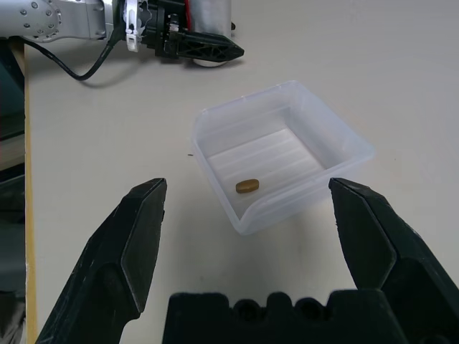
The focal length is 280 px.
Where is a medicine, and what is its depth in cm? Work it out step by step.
Location: (247, 186)
Endpoints: (235, 188), (259, 184)
Size in pixels = sqrt((259 - 235)^2 + (188 - 184)^2) = 24 px
Real size: about 1.8 cm
Depth = focal length * real size / size in pixels = 280 * 1.8 / 24 = 21.0 cm
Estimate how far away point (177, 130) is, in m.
0.263
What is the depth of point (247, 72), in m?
0.320
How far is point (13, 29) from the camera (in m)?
0.278
